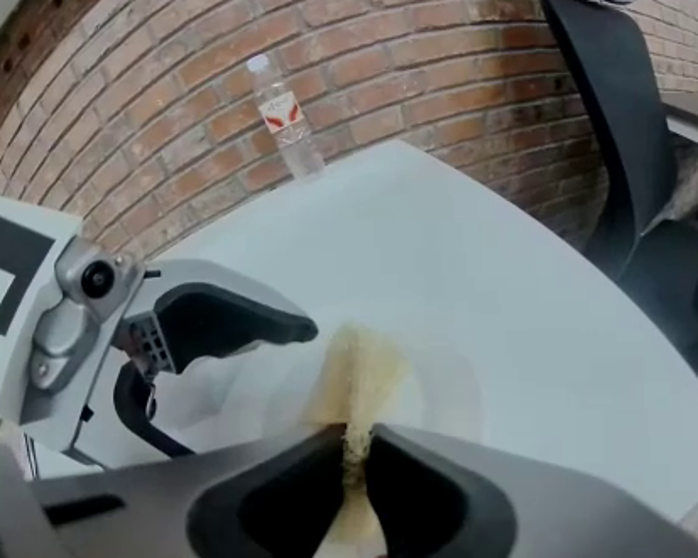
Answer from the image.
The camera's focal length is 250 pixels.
What's the camera's distance to the surface at (391,87) in millimetres?

About 431 millimetres

Quick one: depth of the surface at (509,403) in millimetres?

About 104 millimetres

Where along the depth axis is the surface at (279,416), counting from the camera in millimetres?

About 139 millimetres

At what distance from the camera does the surface at (462,125) appear in millimetres?

About 488 millimetres

Is the camera more than 1000 millimetres away from the surface at (147,254)? (Y/N)

N

Work out how far the surface at (147,327) is from the camera's viewpoint. I need it in millimetres.

About 118 millimetres

What's the depth to the surface at (470,136) in millimetres?

About 502 millimetres

